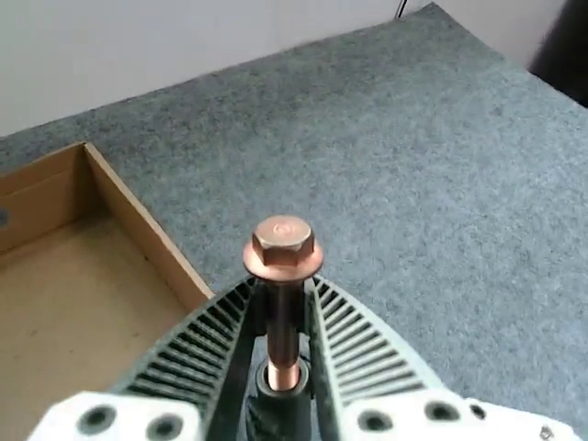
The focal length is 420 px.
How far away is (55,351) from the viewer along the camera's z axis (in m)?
0.25

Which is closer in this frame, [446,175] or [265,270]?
[265,270]

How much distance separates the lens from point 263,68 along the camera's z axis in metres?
0.44

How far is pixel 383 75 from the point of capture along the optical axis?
459 mm

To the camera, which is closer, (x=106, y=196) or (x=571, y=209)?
(x=106, y=196)

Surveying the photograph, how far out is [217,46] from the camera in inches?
16.60

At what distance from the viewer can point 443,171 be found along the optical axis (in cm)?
37.9

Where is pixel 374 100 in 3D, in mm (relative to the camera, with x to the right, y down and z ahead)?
(91, -119, 431)

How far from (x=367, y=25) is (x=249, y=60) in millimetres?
169

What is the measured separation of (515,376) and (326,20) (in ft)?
1.31

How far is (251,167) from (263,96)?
0.315ft

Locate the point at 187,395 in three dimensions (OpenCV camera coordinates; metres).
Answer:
(-0.019, 0.034, 0.080)

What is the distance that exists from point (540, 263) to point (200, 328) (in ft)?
1.04

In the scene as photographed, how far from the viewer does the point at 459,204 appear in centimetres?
35.8

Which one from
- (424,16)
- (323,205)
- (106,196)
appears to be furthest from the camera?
(424,16)

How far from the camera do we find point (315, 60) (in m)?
0.46

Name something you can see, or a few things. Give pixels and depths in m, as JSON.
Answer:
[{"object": "copper bolt", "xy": [283, 253], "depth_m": 0.096}]

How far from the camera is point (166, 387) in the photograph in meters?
0.08
